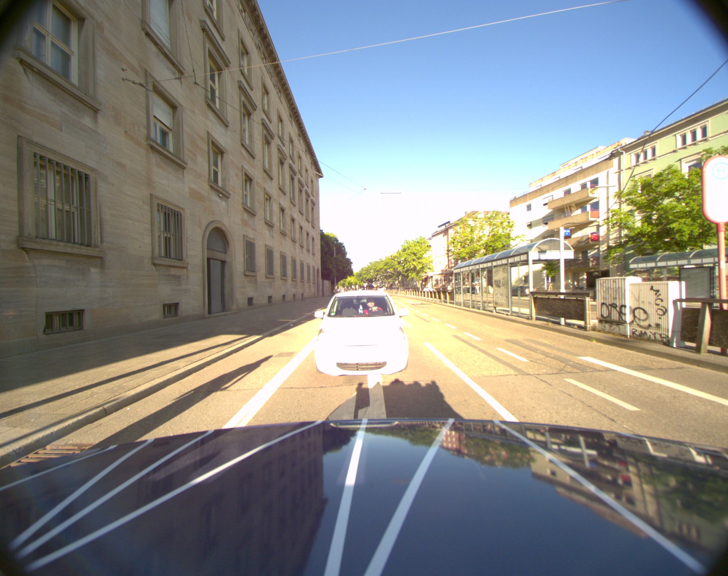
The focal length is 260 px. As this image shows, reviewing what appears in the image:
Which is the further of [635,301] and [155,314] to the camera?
[155,314]

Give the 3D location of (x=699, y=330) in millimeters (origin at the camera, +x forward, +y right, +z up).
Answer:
(4724, 6176, -728)

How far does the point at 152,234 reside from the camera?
888 centimetres

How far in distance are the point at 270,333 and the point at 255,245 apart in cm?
958

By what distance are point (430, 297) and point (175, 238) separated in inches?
807

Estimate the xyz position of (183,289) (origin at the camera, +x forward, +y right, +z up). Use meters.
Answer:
(10.39, -7.41, 0.05)

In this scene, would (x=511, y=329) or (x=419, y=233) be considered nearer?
(x=511, y=329)

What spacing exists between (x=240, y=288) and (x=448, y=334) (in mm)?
12099

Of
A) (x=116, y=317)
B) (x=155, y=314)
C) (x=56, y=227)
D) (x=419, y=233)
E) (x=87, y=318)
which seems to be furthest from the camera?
(x=419, y=233)

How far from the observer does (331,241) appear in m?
59.5

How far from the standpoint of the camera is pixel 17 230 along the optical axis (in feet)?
17.9

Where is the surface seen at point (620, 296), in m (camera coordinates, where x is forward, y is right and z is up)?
(6.20, 6.18, -0.14)

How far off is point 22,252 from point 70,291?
4.14ft

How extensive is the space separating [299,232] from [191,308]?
756 inches

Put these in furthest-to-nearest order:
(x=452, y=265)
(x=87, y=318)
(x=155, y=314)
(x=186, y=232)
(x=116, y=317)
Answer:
(x=452, y=265)
(x=186, y=232)
(x=155, y=314)
(x=116, y=317)
(x=87, y=318)

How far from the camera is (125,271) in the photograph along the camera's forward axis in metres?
7.90

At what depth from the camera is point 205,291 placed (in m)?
11.7

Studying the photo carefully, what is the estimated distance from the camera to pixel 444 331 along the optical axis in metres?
9.14

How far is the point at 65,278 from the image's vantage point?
6324 millimetres

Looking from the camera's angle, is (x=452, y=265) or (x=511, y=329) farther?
(x=452, y=265)

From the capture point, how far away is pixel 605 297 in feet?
21.5

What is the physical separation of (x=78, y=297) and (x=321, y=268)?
35455mm

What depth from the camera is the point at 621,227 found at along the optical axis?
23099 millimetres
